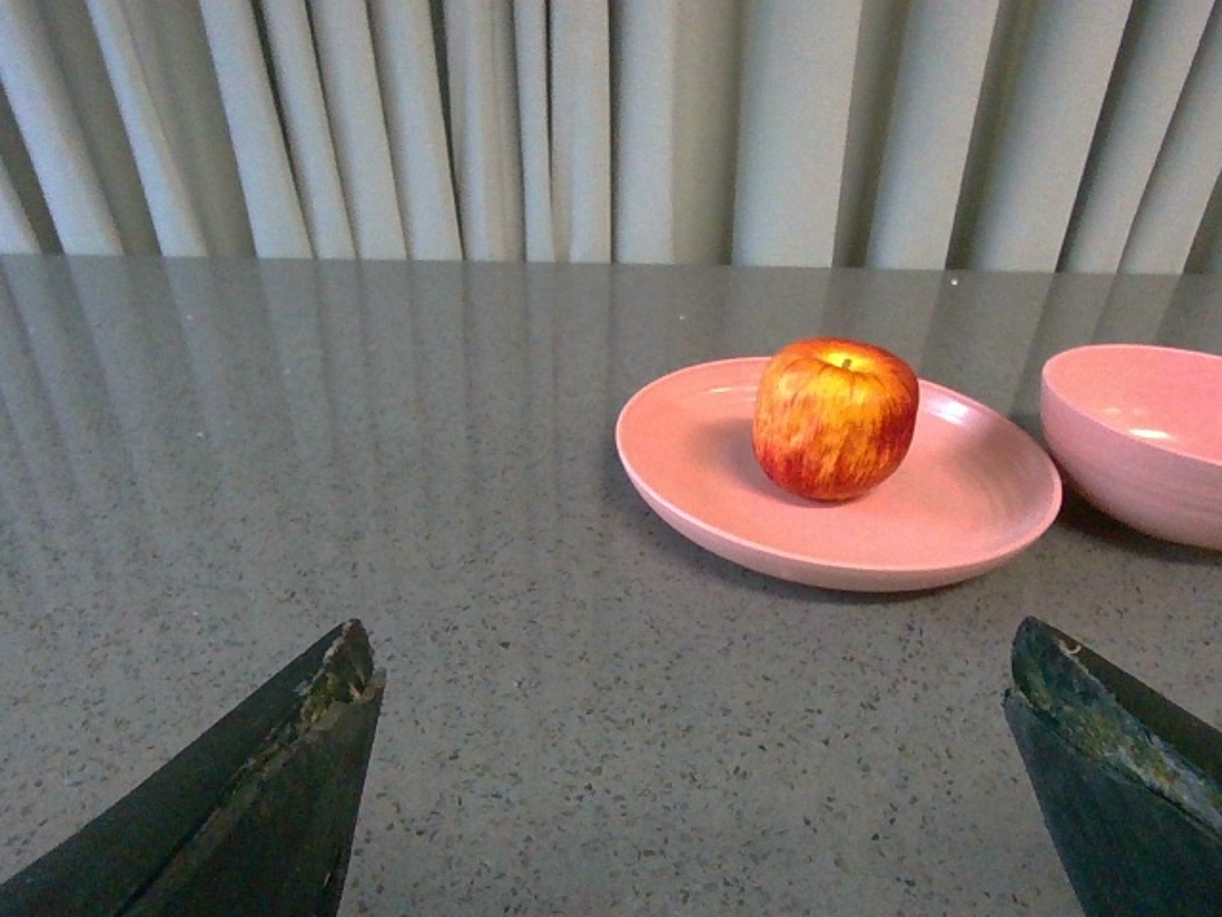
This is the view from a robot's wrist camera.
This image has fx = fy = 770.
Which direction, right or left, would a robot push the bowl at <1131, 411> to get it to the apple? left
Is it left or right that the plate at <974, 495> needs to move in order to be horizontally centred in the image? left
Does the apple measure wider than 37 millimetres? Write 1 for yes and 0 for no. 1
